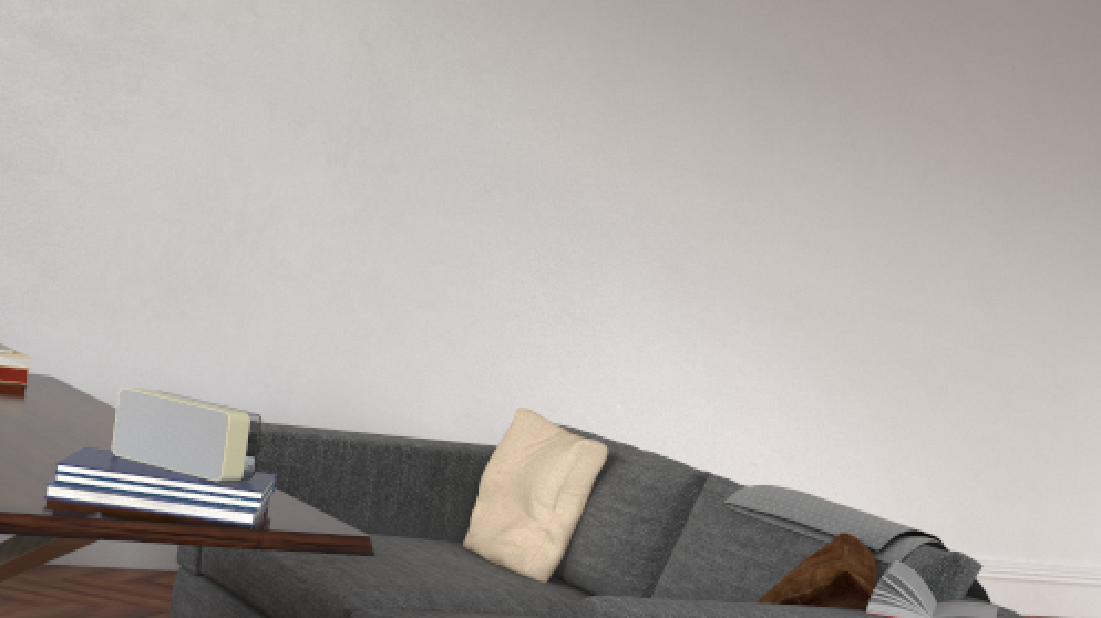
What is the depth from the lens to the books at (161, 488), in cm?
351.4
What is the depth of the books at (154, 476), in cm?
351.2
